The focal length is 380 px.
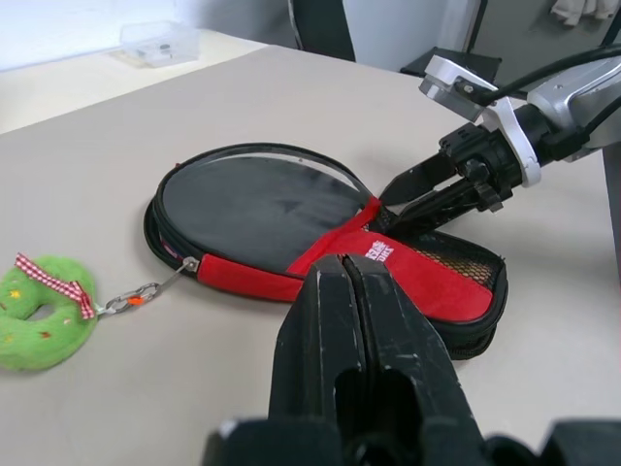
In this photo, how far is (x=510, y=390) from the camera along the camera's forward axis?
0.213 metres

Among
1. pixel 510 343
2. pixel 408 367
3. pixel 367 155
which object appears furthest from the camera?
pixel 367 155

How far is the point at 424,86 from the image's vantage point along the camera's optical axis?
0.901 feet

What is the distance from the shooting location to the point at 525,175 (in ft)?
0.812

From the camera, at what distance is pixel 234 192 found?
318 millimetres

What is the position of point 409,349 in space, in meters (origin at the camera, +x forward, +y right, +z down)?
(0.064, 0.016, 0.019)

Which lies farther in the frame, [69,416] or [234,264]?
[234,264]

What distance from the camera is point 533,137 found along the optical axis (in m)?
0.254

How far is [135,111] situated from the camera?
490 mm

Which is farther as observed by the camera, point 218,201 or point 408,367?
point 218,201

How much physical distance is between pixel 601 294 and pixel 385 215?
0.164 metres

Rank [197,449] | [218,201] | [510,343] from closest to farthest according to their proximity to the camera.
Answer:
[197,449] → [510,343] → [218,201]

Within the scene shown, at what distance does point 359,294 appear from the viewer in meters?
0.074

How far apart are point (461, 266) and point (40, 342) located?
0.257 meters

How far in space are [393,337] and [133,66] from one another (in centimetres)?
72.3

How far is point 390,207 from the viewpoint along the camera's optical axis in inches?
12.01

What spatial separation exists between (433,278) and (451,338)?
1.59 inches

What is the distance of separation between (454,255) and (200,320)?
0.574 ft

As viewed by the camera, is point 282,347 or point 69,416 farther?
point 69,416

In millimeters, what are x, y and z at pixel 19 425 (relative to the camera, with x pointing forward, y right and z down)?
(181, -140, 92)

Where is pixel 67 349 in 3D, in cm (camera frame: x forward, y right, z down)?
(21.2, -13.7, 6.4)

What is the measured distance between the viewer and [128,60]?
0.661 meters

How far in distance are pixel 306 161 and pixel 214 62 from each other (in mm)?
422
